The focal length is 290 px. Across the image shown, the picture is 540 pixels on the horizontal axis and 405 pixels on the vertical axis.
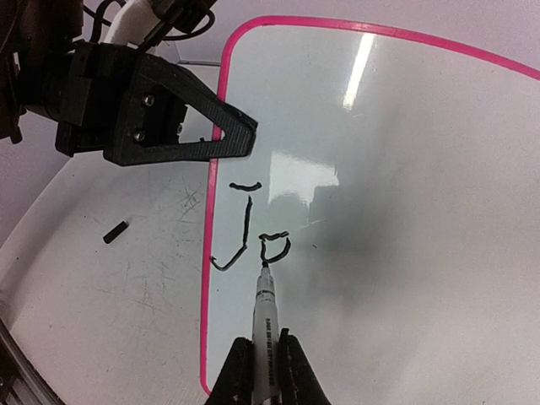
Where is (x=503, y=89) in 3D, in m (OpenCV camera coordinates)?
(0.120, -0.058, 0.104)

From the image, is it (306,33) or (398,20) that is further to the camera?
(398,20)

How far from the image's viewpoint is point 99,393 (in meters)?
0.259

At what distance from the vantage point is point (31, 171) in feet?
1.516

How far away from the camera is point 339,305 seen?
0.525 ft

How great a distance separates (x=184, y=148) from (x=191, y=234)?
244mm

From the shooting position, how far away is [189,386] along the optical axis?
26.4 centimetres

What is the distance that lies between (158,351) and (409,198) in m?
0.302

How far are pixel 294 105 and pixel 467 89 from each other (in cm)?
9.0

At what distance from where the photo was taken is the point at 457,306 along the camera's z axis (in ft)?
0.449

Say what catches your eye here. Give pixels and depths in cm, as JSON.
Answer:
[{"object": "marker", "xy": [265, 308], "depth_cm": 10.7}]

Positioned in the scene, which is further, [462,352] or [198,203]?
[198,203]

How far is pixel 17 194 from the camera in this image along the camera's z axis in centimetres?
44.1

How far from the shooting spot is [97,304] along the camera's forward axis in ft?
1.084

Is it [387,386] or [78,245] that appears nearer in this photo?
[387,386]

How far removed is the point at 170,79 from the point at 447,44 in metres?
0.145

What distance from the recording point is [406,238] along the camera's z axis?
0.142 metres

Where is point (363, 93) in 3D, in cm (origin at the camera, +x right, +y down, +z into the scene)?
(4.8, -5.4, 12.9)
